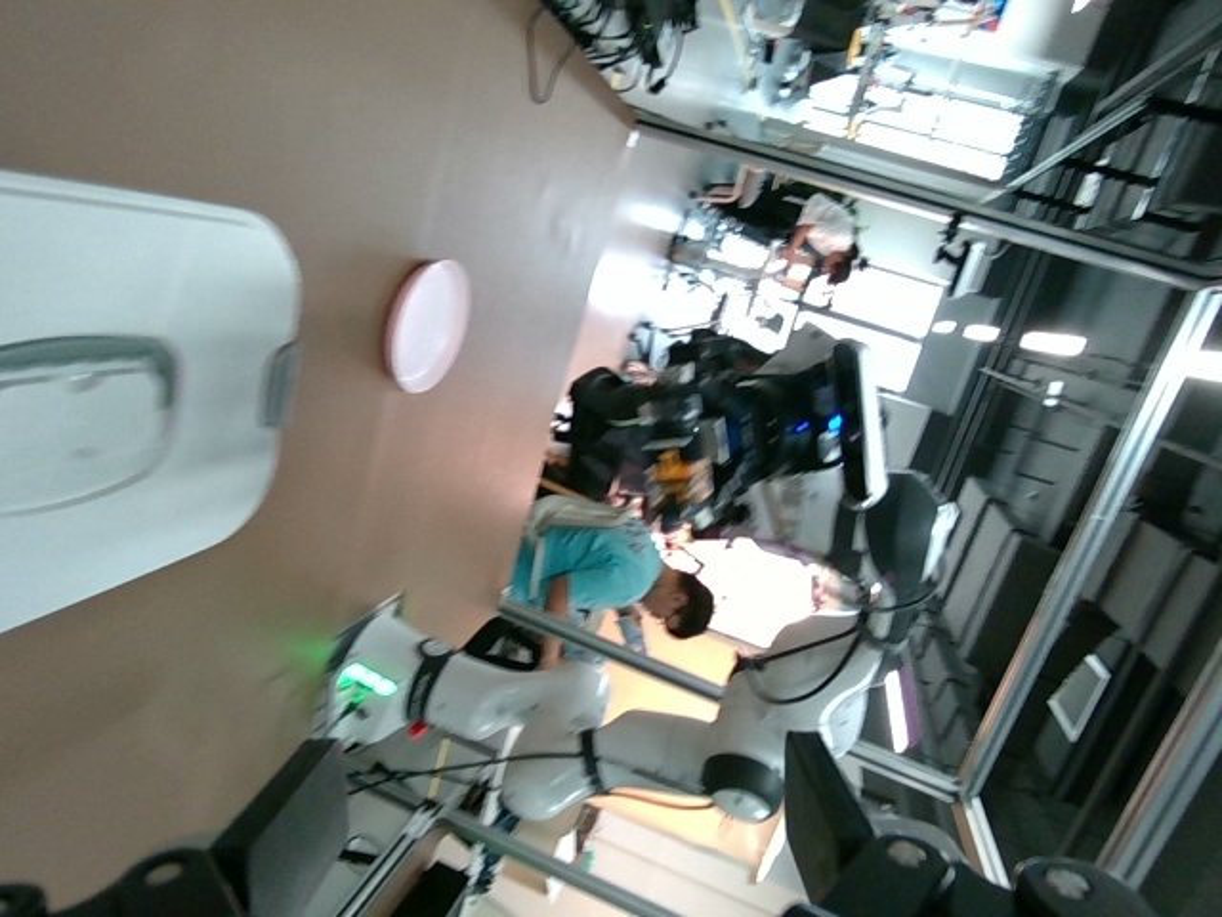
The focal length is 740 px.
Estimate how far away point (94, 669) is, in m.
0.663
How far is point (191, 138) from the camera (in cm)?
57.5
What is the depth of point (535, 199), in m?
1.239
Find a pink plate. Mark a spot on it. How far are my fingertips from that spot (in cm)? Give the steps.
Where the fingertips would meet: pixel (570, 746), depth ≈ 16.4 cm
Pink plate: pixel (426, 325), depth ≈ 100.8 cm
Forward = object depth − fingertip depth = 100.8 − 16.4 = 84.4 cm
Right of the fingertips ≈ -24.9 cm
Down from the fingertips ≈ -25.5 cm
Straight-line distance = √(forward² + right² + down²) = √(84.4² + (-24.9)² + (-25.5)²) = 91.6 cm
